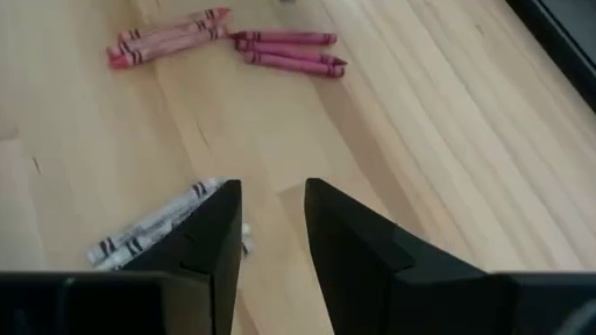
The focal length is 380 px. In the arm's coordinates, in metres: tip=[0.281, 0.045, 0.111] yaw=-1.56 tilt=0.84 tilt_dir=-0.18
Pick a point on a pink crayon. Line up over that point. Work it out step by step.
Pink crayon: pixel (276, 49)
Spot straight below the gripper: (214, 254)
Offset right in the image ~ 0.043 m
Offset up in the image ~ 0.156 m
Image right, in the arm's axes = (cos(yaw), sin(yaw)) = (cos(-1.56), sin(-1.56)) = (0.011, -1.000)
Image up, in the arm's axes = (-sin(yaw), cos(yaw)) = (1.000, 0.011)
Move = offset right * image right + offset up * image up = 0.043 * (0.011, -1.000) + 0.156 * (1.000, 0.011) = (0.156, -0.041) m
New position = tip + move = (0.281, 0.045) + (0.156, -0.041) = (0.437, 0.004) m
Length of the move = sqrt(0.156**2 + (-0.041)**2) = 0.161 m
Lined up to begin with (within 0.02 m)? 0.161 >= 0.02, so no
